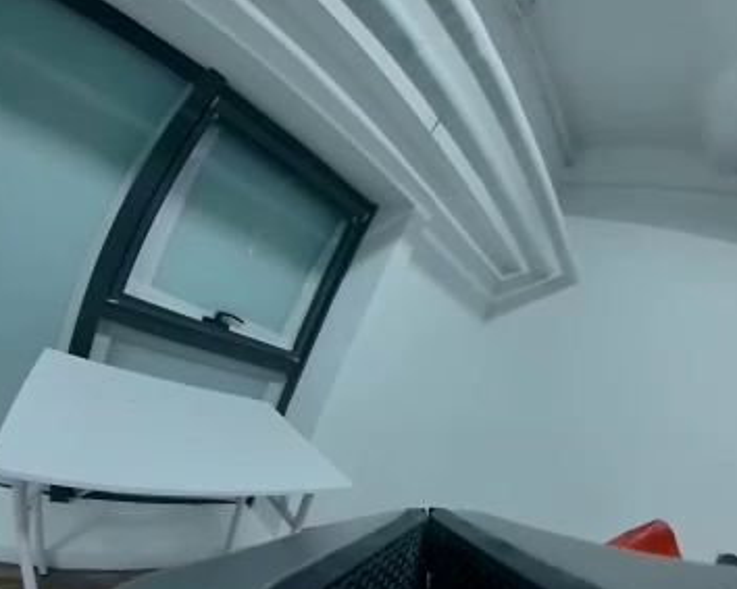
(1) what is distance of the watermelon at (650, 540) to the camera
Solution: ~8.3 cm.
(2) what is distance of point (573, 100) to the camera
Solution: ~182.6 cm.
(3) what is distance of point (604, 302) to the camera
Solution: ~148.2 cm.
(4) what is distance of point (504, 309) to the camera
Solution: ~192.2 cm.
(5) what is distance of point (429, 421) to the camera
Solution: ~178.7 cm.
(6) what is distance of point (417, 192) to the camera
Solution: ~139.6 cm.
